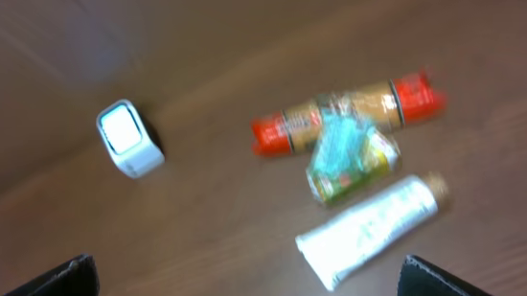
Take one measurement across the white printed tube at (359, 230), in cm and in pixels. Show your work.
Physical size: about 22.6 cm
Opposite edges: (311, 265), (439, 175)
Size in the image = sqrt((439 - 311)^2 + (265 - 175)^2) = 156 px
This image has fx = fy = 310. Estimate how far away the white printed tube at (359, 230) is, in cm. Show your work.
Distance from the camera = focal length * physical size / size in the image = 310 * 22.6 / 156 = 44.9 cm
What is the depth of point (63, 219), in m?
0.69
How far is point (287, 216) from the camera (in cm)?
50.3
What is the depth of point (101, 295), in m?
0.57
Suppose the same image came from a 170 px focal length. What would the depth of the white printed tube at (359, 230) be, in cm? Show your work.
Distance from the camera = focal length * physical size / size in the image = 170 * 22.6 / 156 = 24.6 cm
